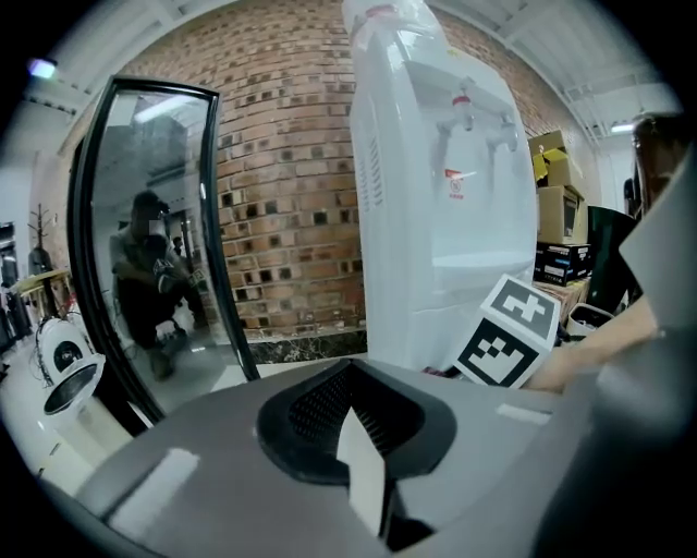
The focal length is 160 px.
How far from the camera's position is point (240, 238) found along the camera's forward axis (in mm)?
536

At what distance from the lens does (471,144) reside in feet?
0.597

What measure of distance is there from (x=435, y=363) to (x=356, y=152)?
1.551 feet

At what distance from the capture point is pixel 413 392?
0.206 ft

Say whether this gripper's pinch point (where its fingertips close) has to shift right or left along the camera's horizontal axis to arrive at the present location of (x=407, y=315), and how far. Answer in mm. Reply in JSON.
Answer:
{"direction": "right", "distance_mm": 71}

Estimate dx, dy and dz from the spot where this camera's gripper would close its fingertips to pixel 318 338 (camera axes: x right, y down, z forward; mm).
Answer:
(-127, 197, 540)

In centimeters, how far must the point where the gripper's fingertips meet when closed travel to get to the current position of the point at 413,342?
13.4

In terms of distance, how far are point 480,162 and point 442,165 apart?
0.287 feet

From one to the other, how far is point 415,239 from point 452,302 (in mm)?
102

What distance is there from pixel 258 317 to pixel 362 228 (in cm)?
53.2

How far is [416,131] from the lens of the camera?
146 millimetres

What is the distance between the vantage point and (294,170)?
0.504m

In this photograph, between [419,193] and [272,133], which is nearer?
[419,193]

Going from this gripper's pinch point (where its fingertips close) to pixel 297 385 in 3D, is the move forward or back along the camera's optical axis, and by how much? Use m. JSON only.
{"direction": "back", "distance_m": 0.040}

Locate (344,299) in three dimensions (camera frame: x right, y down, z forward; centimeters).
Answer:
(-1.1, 8.5, 64.0)

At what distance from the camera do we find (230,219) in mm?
515

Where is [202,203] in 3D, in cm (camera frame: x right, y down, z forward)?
(-39.7, -20.3, 34.2)

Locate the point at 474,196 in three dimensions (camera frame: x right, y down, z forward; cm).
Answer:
(19.3, -12.3, 20.1)

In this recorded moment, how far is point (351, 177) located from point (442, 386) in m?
0.622

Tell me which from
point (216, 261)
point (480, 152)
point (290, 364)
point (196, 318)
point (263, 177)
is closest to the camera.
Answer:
point (480, 152)

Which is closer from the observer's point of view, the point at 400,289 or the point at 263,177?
the point at 400,289

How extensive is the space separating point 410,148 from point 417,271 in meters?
0.141

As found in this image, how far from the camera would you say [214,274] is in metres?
0.386

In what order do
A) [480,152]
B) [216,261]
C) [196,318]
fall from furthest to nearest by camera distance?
[196,318] → [216,261] → [480,152]

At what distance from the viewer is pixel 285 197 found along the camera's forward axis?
0.525 metres

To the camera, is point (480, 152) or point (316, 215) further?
point (316, 215)

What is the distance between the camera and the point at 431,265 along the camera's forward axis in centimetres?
18.5
